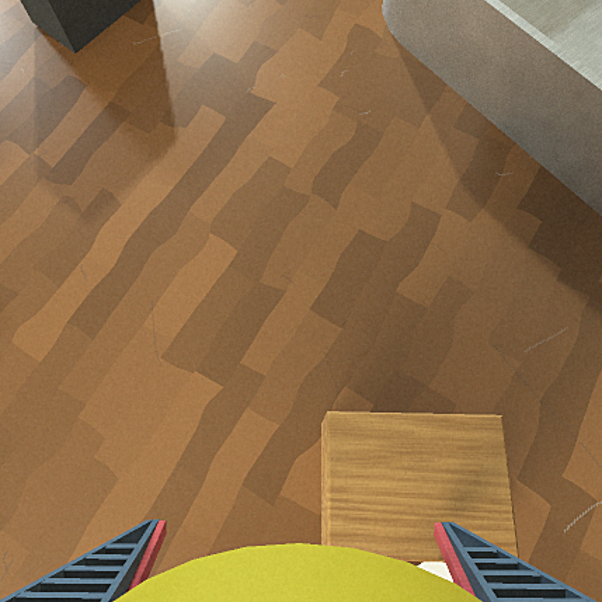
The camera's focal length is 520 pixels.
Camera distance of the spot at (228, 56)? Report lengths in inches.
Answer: 9.8
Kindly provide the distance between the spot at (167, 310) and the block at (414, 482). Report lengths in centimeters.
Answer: 11.2
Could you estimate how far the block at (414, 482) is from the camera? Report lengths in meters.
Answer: 0.152
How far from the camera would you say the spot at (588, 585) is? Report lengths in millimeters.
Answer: 178
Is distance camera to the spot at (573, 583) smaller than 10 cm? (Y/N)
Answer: N
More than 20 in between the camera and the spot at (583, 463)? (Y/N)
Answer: N
